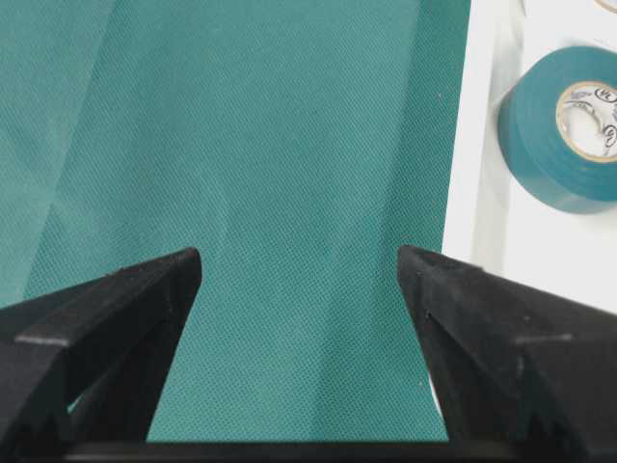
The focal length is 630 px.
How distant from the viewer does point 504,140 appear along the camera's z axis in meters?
0.265

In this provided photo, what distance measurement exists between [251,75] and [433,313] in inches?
6.49

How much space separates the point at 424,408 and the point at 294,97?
0.447ft

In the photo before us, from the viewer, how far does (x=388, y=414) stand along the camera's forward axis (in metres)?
0.238

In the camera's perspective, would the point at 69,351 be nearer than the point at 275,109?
Yes

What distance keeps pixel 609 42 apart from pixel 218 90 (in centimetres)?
16.9

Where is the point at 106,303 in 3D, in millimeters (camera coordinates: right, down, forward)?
(-34, 11, 106)

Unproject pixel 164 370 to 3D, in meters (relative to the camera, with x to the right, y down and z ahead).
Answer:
(-0.030, 0.028, 0.133)

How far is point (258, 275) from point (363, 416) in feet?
0.219

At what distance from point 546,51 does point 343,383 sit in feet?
0.576

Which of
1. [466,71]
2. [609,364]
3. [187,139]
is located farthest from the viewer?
[187,139]

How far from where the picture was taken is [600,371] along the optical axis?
0.260 ft

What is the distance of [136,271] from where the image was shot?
12.8 cm

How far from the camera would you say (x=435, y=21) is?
0.282 metres

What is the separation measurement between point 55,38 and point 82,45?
0.011 m

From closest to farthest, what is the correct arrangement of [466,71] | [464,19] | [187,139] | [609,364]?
[609,364] < [466,71] < [187,139] < [464,19]

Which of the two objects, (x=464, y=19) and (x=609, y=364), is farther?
(x=464, y=19)

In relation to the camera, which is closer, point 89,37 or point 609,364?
point 609,364

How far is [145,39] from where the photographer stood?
10.19 inches

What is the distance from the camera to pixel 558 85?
260 mm

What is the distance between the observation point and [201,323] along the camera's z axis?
23.6 cm

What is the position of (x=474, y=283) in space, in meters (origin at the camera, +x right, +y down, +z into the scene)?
(0.032, 0.008, 0.116)

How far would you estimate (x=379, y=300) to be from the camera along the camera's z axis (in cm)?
24.8
